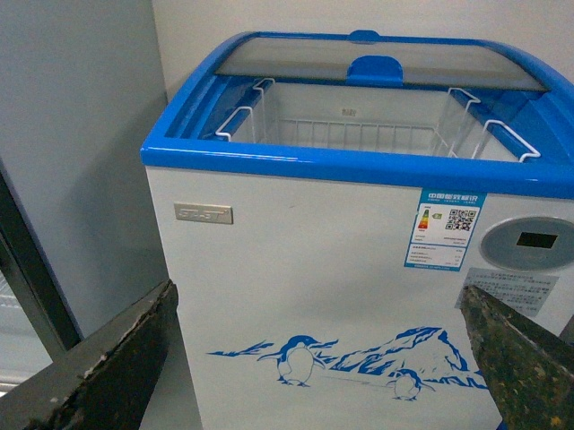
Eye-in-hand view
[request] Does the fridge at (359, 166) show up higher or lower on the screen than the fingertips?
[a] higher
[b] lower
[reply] a
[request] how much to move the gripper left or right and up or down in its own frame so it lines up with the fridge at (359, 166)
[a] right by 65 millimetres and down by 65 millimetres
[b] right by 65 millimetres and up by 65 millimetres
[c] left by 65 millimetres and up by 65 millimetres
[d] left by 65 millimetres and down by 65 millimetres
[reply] a
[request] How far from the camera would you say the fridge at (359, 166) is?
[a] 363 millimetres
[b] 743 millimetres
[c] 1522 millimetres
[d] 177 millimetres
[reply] a
